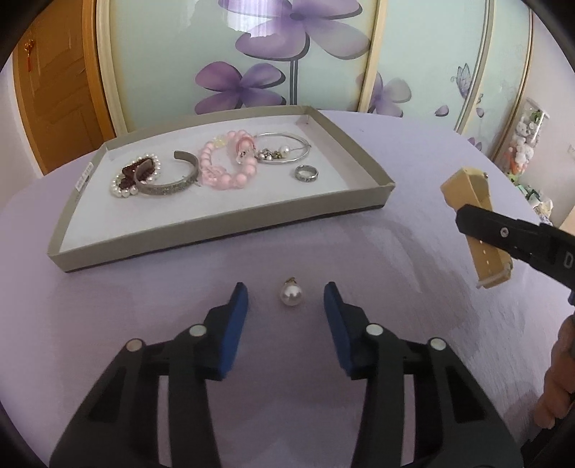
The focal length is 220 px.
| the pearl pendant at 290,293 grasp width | 0.5 in. |
